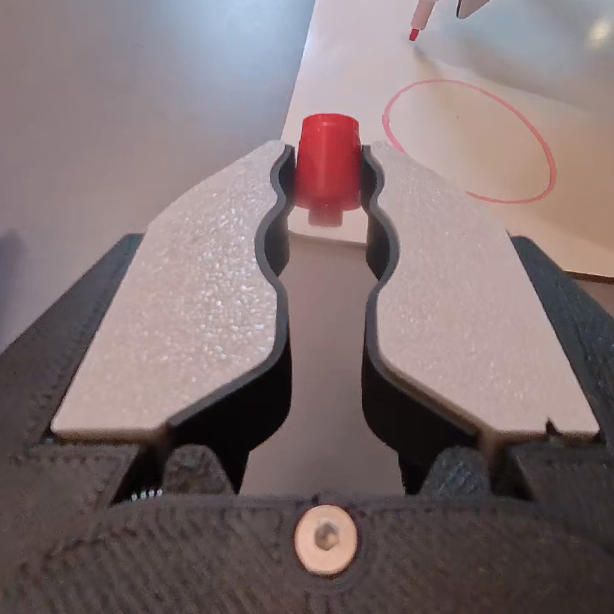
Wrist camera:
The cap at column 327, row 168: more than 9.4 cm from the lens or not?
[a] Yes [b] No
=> [a]
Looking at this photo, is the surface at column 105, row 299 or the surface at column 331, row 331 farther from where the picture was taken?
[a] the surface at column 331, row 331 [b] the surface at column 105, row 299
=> [a]
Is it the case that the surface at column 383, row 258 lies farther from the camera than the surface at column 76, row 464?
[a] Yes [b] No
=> [a]
